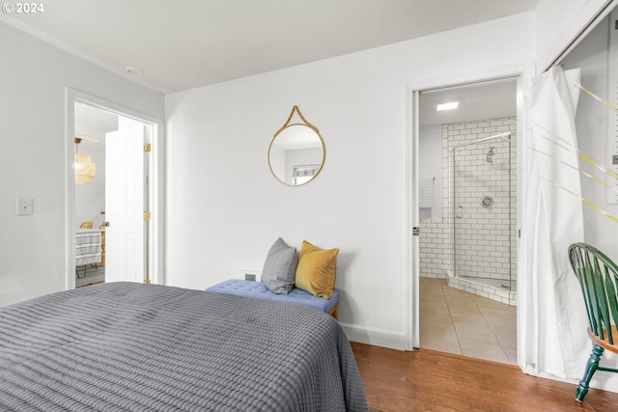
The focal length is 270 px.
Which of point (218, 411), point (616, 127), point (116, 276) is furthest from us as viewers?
point (116, 276)

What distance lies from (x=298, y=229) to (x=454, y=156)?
311 cm

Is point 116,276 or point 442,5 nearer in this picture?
point 442,5

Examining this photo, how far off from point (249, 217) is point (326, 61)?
66.3 inches

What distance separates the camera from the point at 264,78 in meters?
2.77

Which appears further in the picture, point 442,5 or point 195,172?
point 195,172

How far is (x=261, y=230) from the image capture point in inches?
109

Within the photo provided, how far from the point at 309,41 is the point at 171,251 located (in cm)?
269

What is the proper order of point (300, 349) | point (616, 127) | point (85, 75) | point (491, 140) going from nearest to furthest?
point (300, 349), point (616, 127), point (85, 75), point (491, 140)

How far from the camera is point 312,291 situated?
214 centimetres

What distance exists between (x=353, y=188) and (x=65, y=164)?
98.8 inches

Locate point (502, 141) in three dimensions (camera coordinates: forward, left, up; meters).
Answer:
(3.88, -2.76, 0.92)

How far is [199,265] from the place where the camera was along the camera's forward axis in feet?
10.1

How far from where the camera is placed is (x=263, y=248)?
2752 millimetres

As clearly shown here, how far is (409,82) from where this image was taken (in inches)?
87.5

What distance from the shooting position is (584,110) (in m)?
1.74

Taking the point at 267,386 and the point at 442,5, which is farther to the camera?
the point at 442,5

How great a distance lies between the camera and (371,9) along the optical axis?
6.21 feet

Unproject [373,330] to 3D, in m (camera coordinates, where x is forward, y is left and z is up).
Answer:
(2.32, -0.55, -1.06)

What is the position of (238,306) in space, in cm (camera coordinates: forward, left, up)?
(129, 33, -47)

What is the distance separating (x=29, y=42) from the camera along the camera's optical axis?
6.97 ft

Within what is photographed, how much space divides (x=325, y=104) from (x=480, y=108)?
2.42 m

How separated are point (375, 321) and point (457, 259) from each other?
8.26ft
